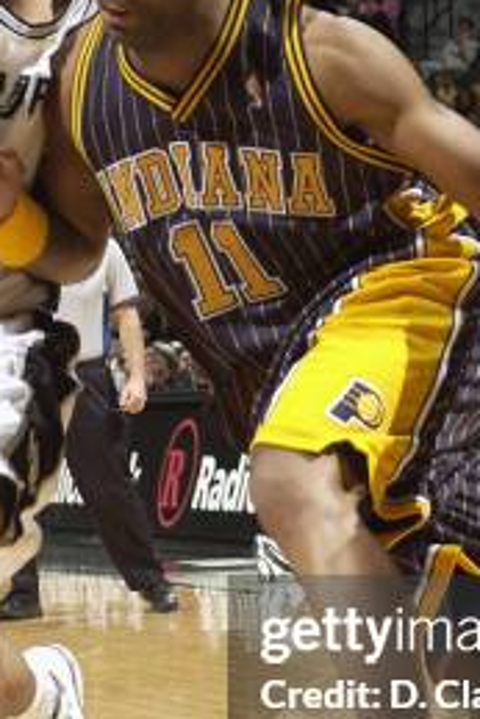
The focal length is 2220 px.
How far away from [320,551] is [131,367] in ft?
17.3

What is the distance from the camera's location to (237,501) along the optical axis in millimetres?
11723

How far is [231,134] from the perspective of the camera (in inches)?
130

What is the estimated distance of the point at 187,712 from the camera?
20.4ft

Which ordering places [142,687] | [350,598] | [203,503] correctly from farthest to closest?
[203,503], [142,687], [350,598]

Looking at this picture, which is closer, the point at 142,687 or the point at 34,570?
the point at 142,687

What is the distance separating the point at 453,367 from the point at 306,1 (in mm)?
596

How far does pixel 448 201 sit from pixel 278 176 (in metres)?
0.30

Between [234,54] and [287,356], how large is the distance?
1.51 ft

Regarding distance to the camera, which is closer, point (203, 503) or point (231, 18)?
point (231, 18)

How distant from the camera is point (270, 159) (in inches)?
130

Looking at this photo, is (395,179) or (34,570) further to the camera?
(34,570)

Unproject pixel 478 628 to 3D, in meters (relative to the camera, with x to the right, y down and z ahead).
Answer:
(0.38, 0.43, 3.49)

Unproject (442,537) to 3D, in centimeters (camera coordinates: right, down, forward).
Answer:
(30, 27, 332)

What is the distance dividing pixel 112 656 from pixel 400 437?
14.8 ft

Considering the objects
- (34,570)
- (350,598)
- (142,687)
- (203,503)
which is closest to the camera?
(350,598)

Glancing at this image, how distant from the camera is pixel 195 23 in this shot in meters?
3.30

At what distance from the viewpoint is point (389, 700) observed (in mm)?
3105

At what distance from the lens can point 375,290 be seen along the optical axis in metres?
3.32

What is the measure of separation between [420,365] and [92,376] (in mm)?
5478

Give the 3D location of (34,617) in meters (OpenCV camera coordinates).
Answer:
(-0.81, 1.02, 8.86)

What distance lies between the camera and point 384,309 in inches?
130

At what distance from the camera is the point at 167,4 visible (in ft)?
10.7
